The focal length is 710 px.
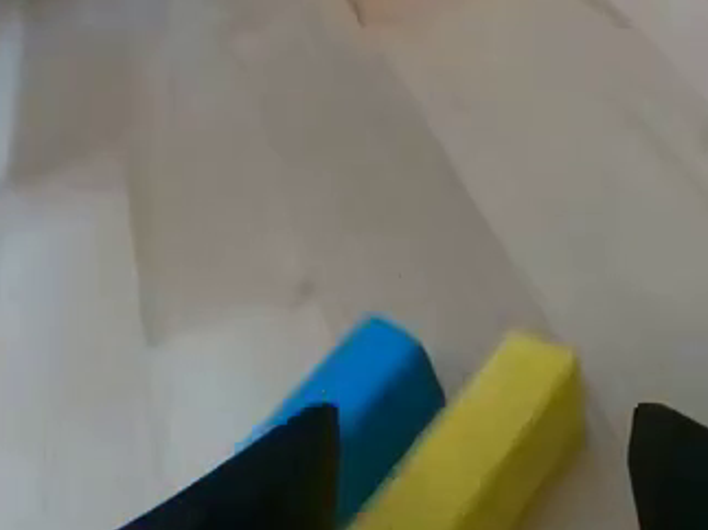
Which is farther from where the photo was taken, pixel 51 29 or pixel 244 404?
pixel 51 29

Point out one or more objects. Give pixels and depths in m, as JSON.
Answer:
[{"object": "yellow bar", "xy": [446, 491], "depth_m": 0.114}]

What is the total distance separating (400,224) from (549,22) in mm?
93

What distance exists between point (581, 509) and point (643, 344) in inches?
1.50

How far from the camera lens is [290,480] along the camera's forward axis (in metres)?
0.077

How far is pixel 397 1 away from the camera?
267 millimetres

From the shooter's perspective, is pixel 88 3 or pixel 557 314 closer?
pixel 557 314

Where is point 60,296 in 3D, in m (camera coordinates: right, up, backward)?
(-0.085, -0.010, -0.212)

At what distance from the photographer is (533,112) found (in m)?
0.201

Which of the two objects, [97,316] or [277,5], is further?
[277,5]

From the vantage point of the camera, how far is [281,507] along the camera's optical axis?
0.074 metres

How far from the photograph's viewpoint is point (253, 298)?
7.35 inches

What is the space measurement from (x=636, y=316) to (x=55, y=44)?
0.289 meters

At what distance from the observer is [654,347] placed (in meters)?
0.141

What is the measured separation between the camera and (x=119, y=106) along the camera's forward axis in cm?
27.7

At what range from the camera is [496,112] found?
20.6 centimetres

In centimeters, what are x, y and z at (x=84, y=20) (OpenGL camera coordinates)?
(-12.3, 11.1, -34.0)

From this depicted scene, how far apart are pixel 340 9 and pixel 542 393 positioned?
0.648 ft
